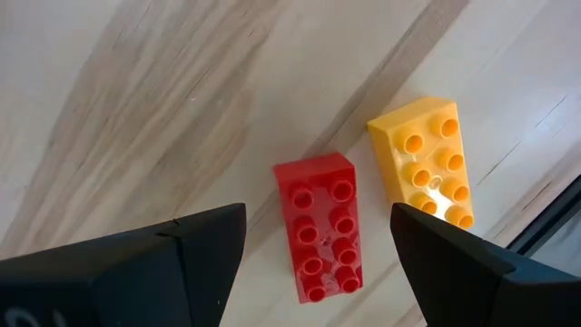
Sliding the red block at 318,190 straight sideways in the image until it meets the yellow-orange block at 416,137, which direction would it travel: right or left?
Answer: Right.
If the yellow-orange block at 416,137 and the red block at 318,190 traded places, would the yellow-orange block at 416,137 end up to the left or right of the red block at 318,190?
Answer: Left.
